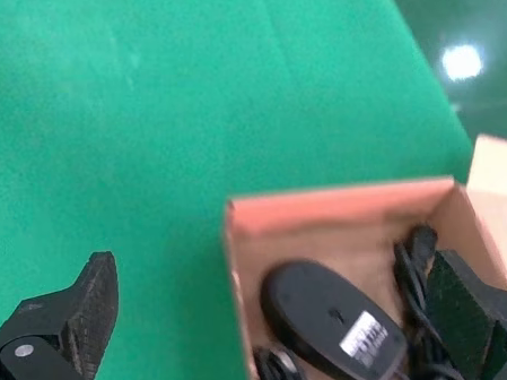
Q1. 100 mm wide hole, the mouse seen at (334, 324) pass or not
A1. yes

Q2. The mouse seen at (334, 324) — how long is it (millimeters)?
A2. I make the mouse seen at (334, 324) about 109 mm.

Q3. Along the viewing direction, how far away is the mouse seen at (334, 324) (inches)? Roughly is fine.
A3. Approximately 13 in.

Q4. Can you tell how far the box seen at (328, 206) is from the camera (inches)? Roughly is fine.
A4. Approximately 14 in.

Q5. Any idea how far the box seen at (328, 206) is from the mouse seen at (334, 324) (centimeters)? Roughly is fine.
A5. ~9 cm

